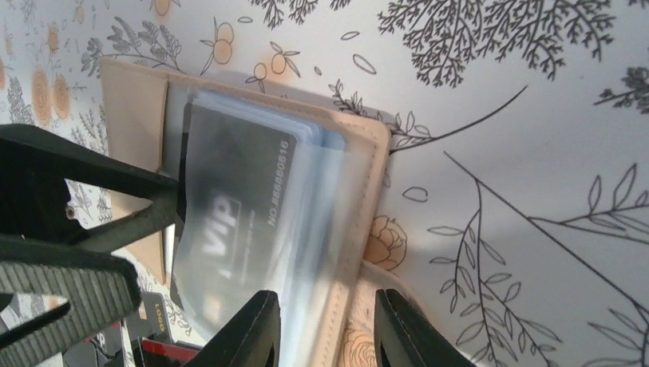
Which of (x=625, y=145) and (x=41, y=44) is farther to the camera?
(x=41, y=44)

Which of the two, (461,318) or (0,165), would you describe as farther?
(0,165)

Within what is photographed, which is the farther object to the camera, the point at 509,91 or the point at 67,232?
the point at 67,232

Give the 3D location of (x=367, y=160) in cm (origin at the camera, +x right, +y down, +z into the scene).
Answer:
(1.2, -0.6, 9.7)

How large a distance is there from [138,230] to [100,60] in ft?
0.34

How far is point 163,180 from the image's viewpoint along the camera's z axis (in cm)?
14.0

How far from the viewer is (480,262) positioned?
85mm

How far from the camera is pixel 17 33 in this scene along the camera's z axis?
267 mm

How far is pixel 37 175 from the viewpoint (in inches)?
5.41

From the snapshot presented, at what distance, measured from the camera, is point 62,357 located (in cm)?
31.1

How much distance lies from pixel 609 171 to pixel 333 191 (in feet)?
0.21

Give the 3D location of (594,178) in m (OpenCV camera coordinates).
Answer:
(0.055, -0.001, 0.069)

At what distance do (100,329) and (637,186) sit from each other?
0.13 m

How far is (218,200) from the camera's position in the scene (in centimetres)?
12.3

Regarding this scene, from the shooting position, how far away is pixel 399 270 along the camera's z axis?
0.10 meters

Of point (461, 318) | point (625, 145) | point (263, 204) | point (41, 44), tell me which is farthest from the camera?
point (41, 44)

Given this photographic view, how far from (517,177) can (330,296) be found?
0.06 m

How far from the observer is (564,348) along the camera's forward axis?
0.08 meters

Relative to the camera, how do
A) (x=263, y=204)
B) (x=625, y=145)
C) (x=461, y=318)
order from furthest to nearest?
(x=263, y=204) → (x=461, y=318) → (x=625, y=145)

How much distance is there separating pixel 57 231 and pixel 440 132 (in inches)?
6.33

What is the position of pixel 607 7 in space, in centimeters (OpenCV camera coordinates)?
(5.4, -3.4, 6.5)

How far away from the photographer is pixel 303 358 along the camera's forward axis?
113 millimetres

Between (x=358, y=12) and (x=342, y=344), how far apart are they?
10.3cm
